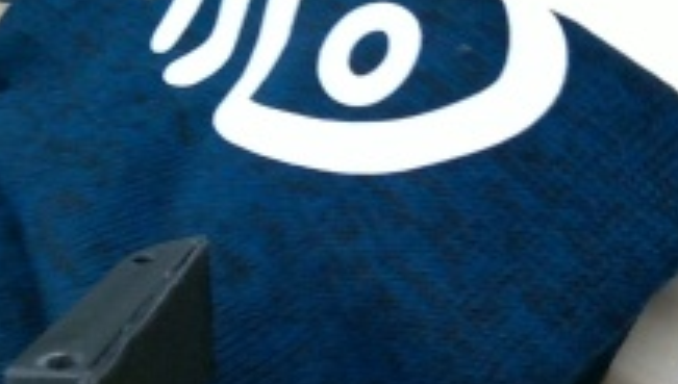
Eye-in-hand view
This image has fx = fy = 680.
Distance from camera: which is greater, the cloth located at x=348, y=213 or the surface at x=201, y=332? cloth located at x=348, y=213
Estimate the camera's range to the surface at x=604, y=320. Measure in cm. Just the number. 10
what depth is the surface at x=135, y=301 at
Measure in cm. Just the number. 8
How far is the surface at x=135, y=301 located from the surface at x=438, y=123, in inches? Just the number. 2
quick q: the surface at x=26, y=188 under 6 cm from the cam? No
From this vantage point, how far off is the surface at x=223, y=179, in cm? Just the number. 13
